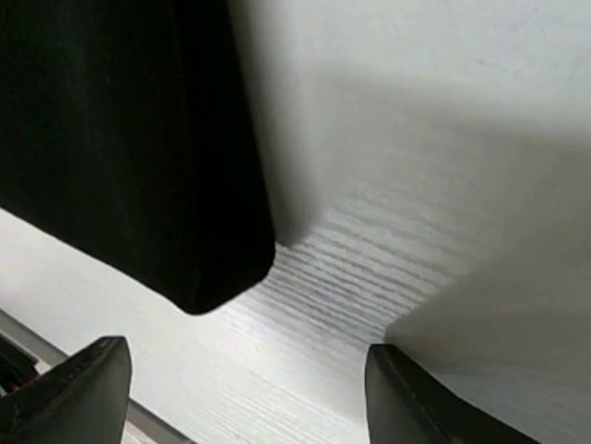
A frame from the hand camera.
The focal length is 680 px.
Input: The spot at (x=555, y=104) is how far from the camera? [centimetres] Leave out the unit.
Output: 8.6
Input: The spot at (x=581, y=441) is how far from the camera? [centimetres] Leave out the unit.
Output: 12.2
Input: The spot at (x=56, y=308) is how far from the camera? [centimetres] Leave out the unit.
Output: 32.5
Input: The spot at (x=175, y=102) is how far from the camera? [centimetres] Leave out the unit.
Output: 11.3
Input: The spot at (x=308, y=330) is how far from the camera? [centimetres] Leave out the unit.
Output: 16.7
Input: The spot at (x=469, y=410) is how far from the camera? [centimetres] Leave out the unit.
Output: 10.2
